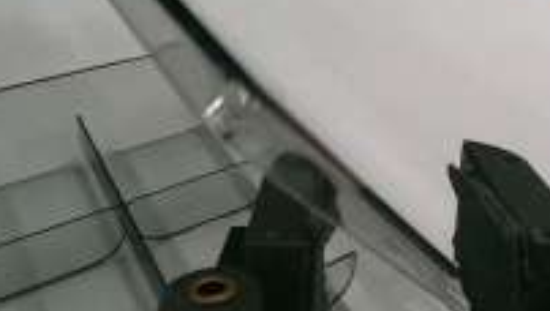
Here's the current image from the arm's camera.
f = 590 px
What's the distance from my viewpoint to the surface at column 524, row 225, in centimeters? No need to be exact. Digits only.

7

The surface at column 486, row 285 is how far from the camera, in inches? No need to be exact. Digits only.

3

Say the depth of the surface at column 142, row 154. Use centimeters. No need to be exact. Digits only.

27

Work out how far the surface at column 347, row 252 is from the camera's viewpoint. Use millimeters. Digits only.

228

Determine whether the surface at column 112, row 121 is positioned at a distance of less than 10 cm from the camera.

No.

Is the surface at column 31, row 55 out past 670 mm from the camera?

No.

